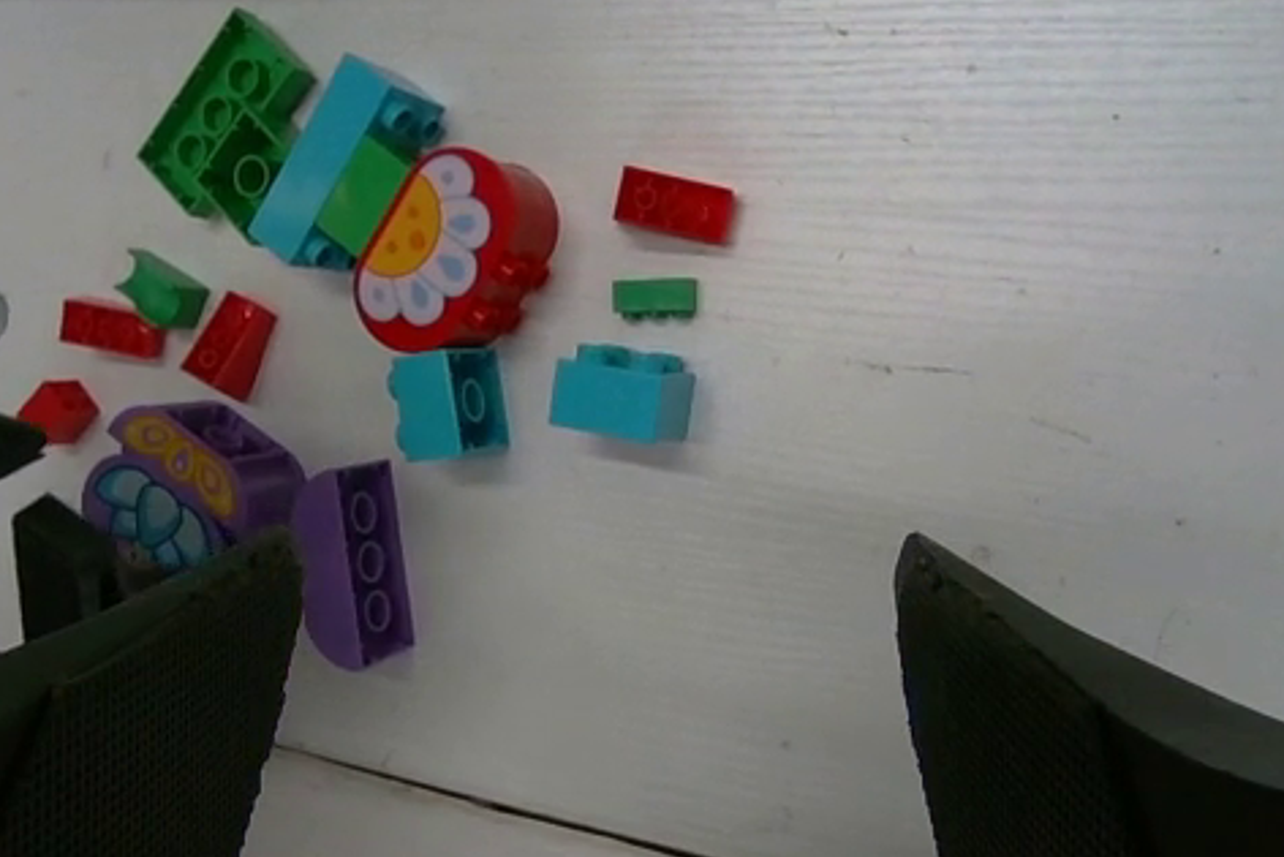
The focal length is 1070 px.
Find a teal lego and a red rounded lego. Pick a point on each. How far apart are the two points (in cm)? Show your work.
Teal lego: pixel (450, 393), depth ~ 31.1 cm
Red rounded lego: pixel (461, 246), depth ~ 30.5 cm
Offset across the image ~ 4.2 cm
Depth offset = 31.1 - 30.5 = 0.6 cm
Total distance = sqrt(offset across the image**2 + depth offset**2) = sqrt(4.2**2 + 0.6**2) = 4.2 cm
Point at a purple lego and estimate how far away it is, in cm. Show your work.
Position in the image: (346, 510)
Edges: (337, 470), (365, 663)
Size in the image = sqrt((365 - 337)**2 + (663 - 470)**2) = 195 px
True size ~ 6.2 cm
Depth = focal length * true size / size in the image = 1070 * 6.2 / 195 = 34.0 cm
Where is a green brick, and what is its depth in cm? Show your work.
Position in the image: (363, 191)
Edges: (336, 240), (388, 150)
Size in the image = sqrt((388 - 336)**2 + (240 - 150)**2) = 104 px
True size ~ 3.1 cm
Depth = focal length * true size / size in the image = 1070 * 3.1 / 104 = 31.9 cm
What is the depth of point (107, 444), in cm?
39.6
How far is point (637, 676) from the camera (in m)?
0.332
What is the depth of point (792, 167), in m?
0.303
